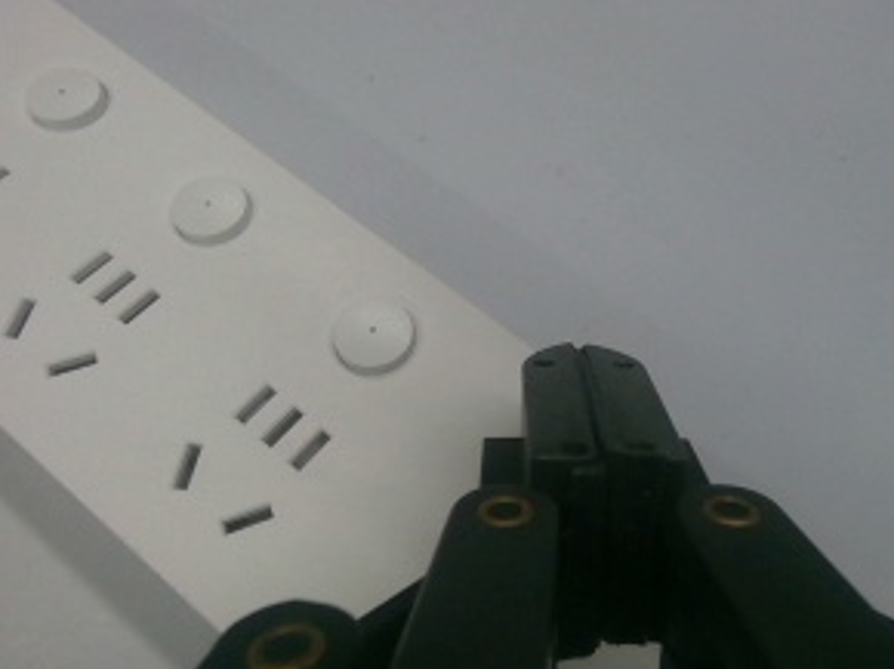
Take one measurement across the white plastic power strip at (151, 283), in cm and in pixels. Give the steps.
True size ≈ 6.7 cm
Edge pixels: (29, 452), (248, 150)
Size in pixels = √((248 − 29)² + (452 − 150)²) = 373 px
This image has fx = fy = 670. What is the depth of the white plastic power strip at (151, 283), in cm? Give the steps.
Distance = focal length × true size / size in pixels = 670 × 6.7 / 373 = 12.0 cm
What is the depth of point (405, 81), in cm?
18.8
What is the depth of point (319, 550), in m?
0.103
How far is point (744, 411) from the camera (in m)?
0.154
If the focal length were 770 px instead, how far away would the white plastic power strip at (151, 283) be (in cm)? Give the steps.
Distance = focal length × true size / size in pixels = 770 × 6.7 / 373 = 13.8 cm
